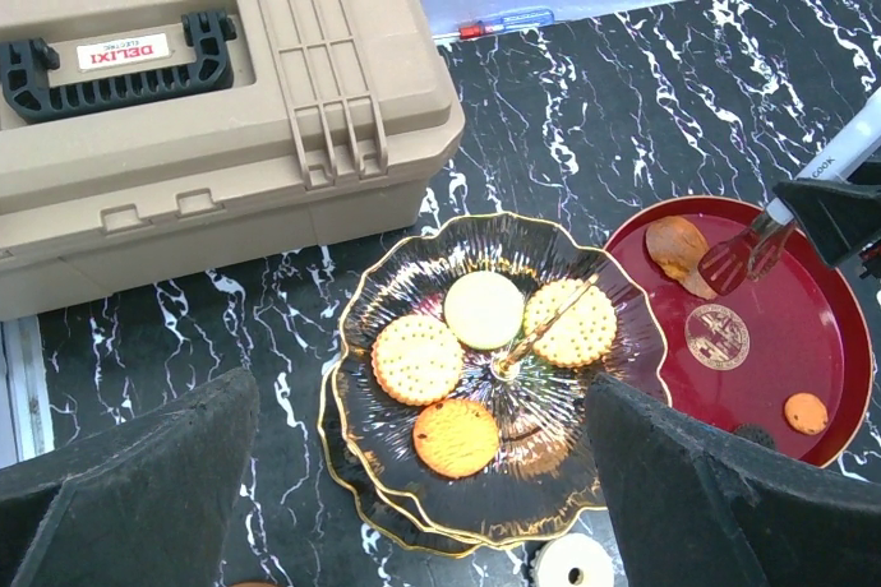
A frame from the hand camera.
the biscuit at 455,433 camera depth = 11 inches
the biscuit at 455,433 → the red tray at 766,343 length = 18 inches
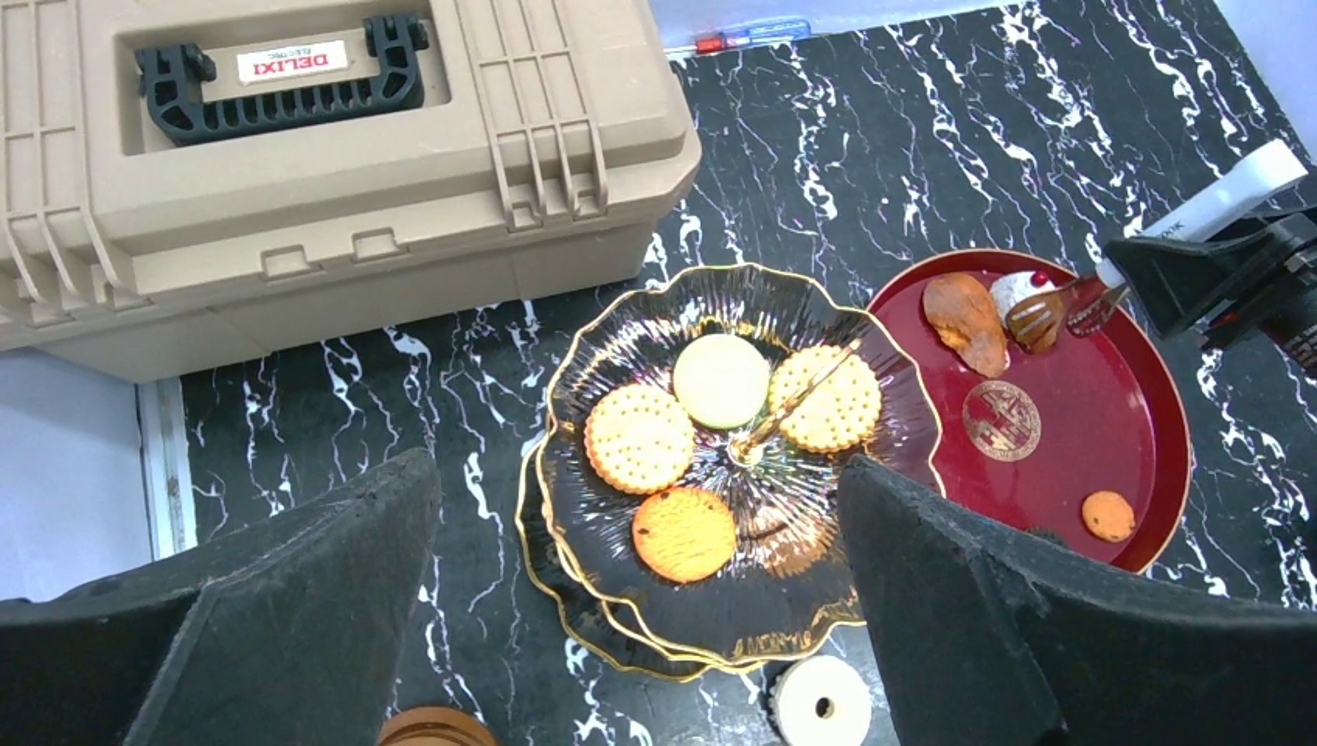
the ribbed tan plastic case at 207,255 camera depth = 14 inches
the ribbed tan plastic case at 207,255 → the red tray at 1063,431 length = 25 inches
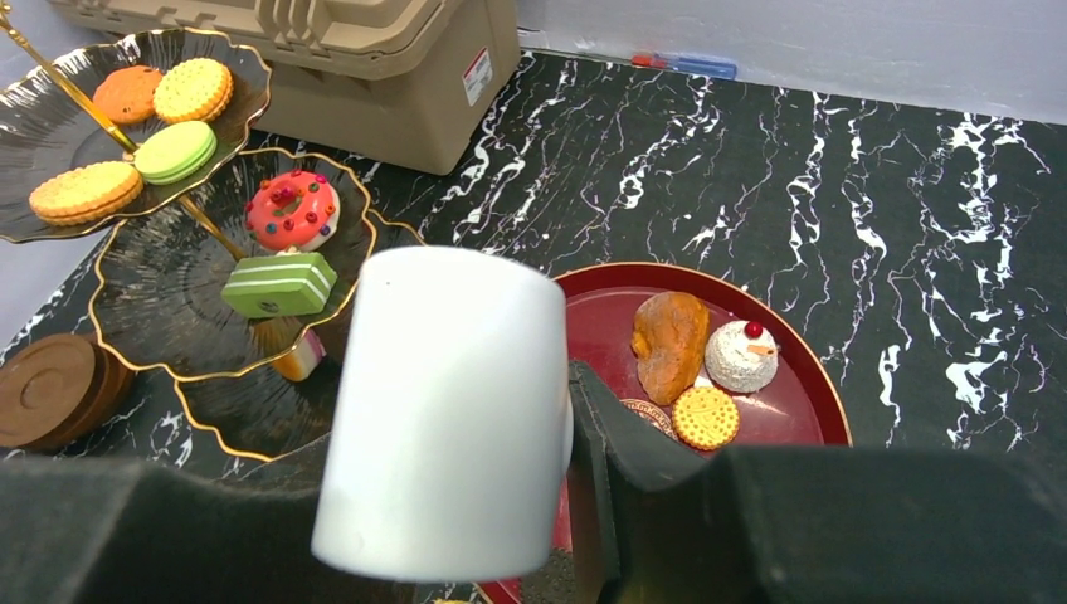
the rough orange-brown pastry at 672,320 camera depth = 17 inches
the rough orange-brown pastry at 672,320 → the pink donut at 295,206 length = 12 inches
